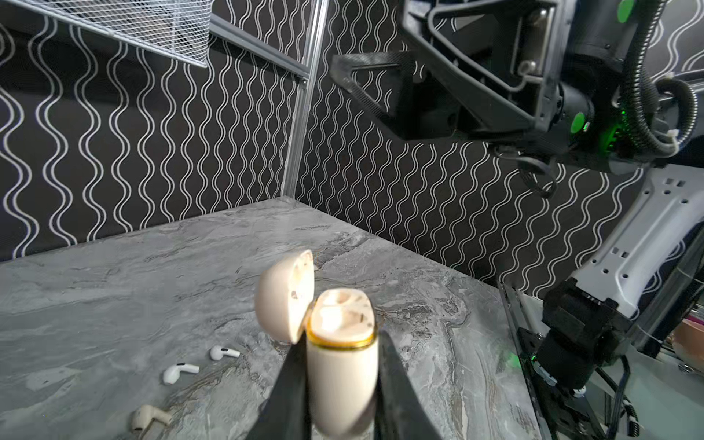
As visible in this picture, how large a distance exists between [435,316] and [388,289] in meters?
0.10

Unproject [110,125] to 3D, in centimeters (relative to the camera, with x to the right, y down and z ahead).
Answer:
(-41.5, -13.1, 43.2)

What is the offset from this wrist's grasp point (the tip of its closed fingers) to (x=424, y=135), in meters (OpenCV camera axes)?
(0.061, -0.102, 0.097)

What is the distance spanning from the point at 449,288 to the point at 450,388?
0.899ft

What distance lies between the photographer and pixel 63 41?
1.171 feet

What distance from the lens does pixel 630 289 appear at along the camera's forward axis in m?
0.33

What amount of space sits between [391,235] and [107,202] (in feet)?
2.27

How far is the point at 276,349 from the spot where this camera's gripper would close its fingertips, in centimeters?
28.0

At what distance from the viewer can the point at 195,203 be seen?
622 millimetres

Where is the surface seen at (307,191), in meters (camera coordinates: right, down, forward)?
(-0.145, -0.050, 0.922)

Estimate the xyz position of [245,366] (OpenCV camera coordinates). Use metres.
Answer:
(-0.121, 0.180, 0.295)

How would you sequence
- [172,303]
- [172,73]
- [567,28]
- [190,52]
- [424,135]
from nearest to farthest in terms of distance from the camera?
[567,28], [424,135], [172,303], [190,52], [172,73]

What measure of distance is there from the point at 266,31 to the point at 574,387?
0.93 m

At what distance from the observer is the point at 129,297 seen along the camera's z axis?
33.9cm

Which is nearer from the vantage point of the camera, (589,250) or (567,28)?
(567,28)

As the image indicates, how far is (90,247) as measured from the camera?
1.331 ft

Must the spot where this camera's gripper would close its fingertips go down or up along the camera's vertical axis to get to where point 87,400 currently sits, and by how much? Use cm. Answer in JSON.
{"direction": "down", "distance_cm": 11.9}

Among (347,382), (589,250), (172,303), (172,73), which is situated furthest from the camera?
(589,250)

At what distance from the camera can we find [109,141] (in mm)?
437

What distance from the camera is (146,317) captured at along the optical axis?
31.8 centimetres

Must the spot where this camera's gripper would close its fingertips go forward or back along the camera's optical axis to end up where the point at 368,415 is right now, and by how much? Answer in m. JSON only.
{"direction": "back", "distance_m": 0.034}

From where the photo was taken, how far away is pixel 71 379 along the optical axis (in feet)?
0.79

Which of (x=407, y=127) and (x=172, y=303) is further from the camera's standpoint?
(x=172, y=303)

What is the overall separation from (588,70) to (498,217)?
0.54 meters

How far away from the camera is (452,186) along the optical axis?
69.7 cm

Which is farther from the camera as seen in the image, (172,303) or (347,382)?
(172,303)

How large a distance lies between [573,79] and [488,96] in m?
0.14
